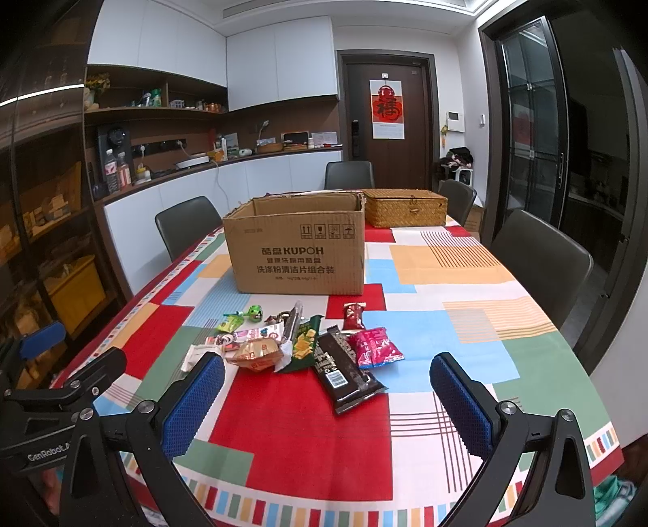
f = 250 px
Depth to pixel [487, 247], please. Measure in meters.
1.87
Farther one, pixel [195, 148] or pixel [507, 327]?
pixel [195, 148]
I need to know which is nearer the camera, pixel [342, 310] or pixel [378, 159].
pixel [342, 310]
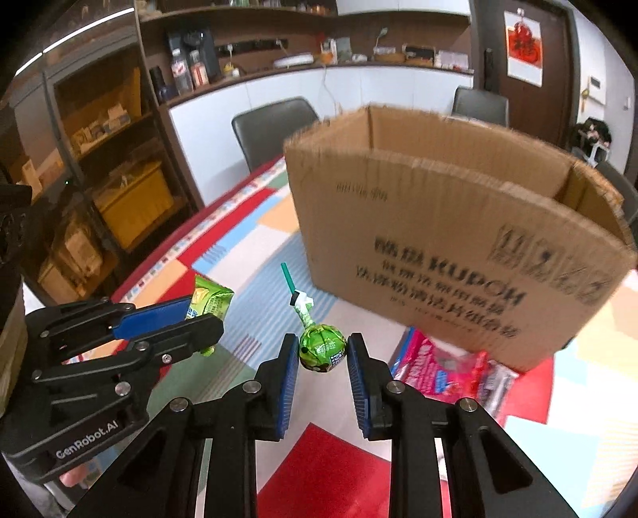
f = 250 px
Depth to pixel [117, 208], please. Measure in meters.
0.68
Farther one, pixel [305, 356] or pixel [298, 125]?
pixel [298, 125]
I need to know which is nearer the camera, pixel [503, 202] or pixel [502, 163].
pixel [503, 202]
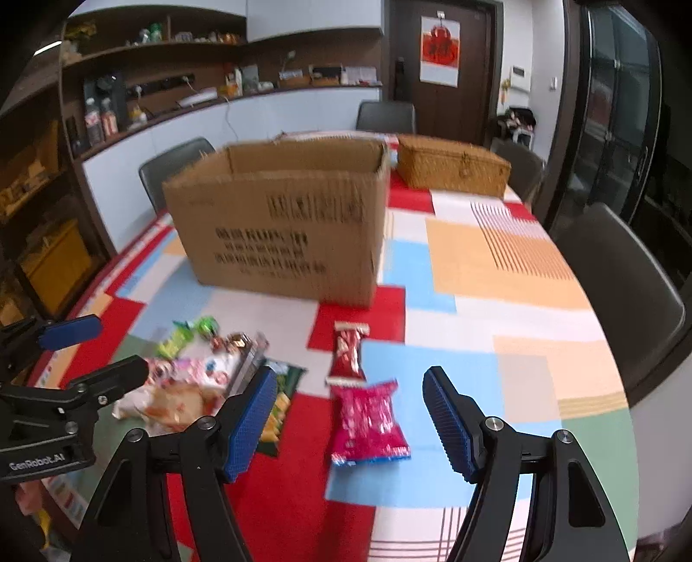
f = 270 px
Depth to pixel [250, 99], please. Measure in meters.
1.38
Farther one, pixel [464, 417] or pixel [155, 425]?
pixel [155, 425]
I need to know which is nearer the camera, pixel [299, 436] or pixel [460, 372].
pixel [299, 436]
